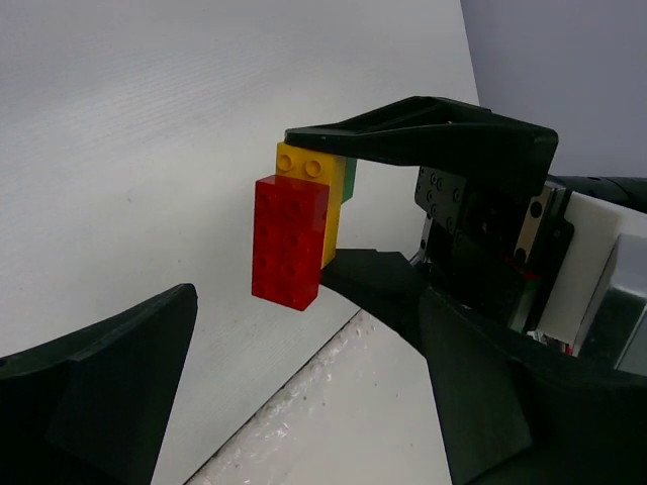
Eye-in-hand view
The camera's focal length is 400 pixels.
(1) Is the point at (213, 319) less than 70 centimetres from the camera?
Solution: yes
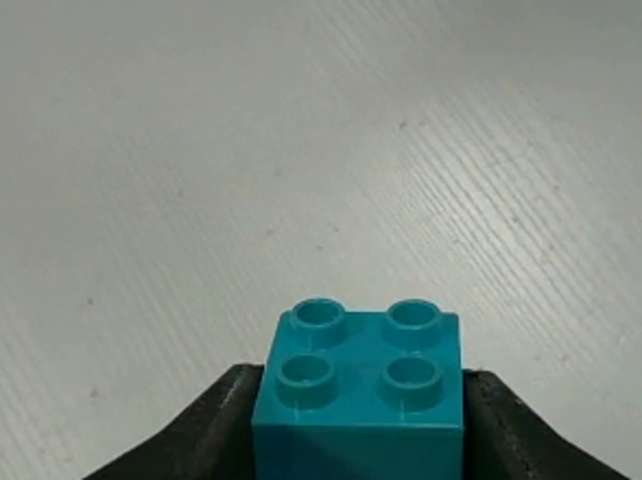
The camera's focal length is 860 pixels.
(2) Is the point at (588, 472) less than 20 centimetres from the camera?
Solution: yes
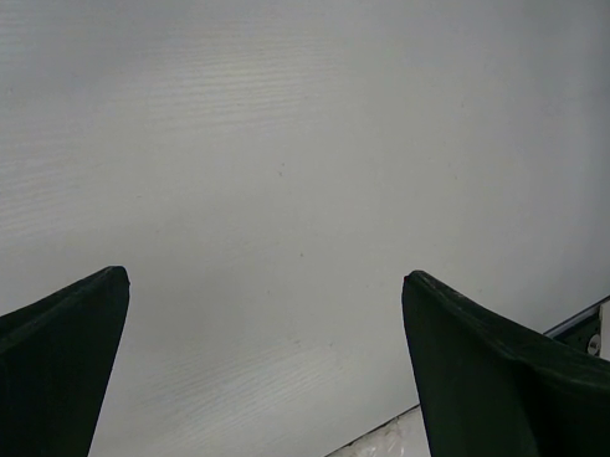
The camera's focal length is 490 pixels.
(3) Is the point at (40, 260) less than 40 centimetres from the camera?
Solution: yes
